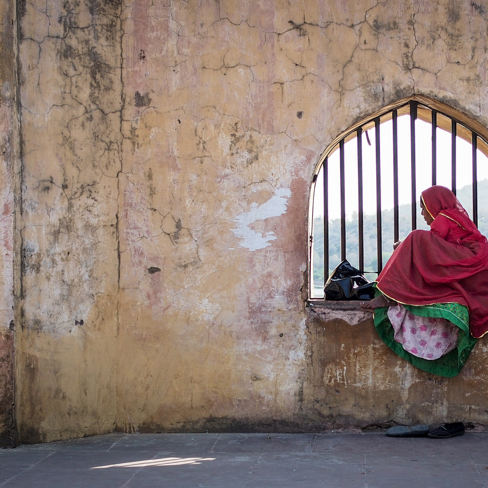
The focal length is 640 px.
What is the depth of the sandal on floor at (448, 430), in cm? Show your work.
Edge pixels: (428, 433), (464, 428)
Real span ≈ 24.6 cm
Span in pixels = √((464 - 428)² + (433 - 428)²) = 36 px
Depth = focal length · real span / span in pixels = 640 · 24.6 / 36 = 437.3 cm
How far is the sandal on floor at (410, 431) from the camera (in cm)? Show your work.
Edge pixels: (386, 430), (429, 430)
Real span ≈ 28.8 cm
Span in pixels = 429 - 386 = 43 px
Depth = focal length · real span / span in pixels = 640 · 28.8 / 43 = 428.7 cm
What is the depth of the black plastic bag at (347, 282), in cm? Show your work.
Edge pixels: (325, 284), (375, 283)
Real span ≈ 36.1 cm
Span in pixels = √((375 - 325)² + (284 - 283)²) = 50 px
Depth = focal length · real span / span in pixels = 640 · 36.1 / 50 = 462.1 cm
